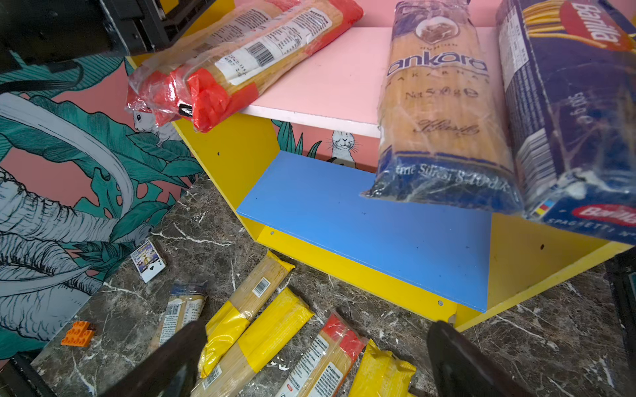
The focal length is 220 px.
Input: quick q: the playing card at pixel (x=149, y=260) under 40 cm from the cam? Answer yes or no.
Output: No.
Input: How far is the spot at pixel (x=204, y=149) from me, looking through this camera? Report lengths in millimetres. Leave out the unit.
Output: 390
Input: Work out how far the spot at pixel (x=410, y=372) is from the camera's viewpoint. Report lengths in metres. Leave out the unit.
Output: 0.394
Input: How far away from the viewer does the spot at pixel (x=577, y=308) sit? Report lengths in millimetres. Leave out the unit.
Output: 437
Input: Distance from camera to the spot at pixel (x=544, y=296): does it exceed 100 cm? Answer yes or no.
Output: No.
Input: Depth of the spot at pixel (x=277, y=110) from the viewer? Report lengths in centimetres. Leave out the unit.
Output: 22.5
